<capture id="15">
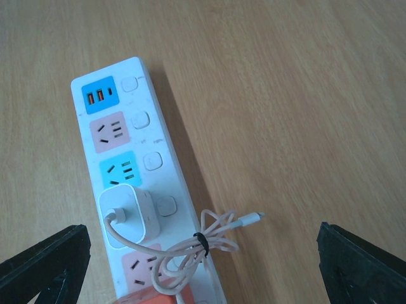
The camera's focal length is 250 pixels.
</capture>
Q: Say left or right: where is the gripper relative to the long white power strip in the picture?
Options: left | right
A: right
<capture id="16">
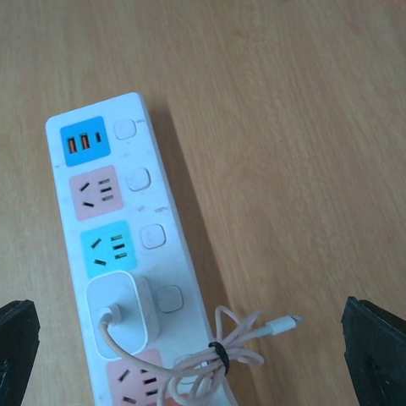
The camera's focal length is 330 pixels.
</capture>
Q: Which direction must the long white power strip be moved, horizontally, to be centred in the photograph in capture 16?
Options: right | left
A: right
